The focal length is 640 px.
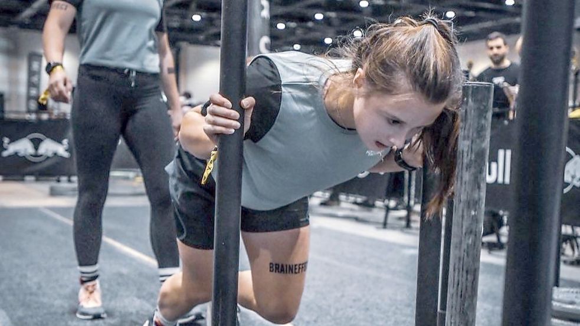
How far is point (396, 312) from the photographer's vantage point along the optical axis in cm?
225

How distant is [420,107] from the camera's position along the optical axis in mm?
1025

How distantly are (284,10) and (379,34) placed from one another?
37.5ft

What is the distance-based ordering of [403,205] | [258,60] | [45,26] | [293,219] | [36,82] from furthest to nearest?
[36,82]
[403,205]
[45,26]
[293,219]
[258,60]

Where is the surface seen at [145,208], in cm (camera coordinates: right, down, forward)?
(-130, 41, 576)

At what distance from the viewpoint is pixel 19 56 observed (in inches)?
576

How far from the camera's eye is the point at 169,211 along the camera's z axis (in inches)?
77.2

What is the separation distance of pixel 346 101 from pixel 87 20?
1103 millimetres

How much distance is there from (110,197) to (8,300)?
482cm

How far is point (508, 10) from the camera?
11.6 metres

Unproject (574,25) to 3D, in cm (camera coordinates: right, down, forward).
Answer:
(22, -11, 50)

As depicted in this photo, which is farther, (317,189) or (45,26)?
(45,26)

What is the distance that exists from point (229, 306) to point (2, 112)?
28.5 ft

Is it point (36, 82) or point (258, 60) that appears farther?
point (36, 82)

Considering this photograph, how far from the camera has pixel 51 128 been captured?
6.55m

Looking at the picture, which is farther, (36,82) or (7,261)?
(36,82)

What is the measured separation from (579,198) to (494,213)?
115cm

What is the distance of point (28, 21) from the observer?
14.5 metres

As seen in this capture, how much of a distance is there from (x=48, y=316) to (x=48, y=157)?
16.2 feet

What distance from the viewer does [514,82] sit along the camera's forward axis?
14.0 feet

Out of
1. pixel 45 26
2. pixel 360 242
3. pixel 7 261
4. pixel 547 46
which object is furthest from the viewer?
pixel 360 242

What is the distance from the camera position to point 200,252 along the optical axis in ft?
5.15

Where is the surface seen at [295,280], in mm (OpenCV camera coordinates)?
(14, 299, 1634)
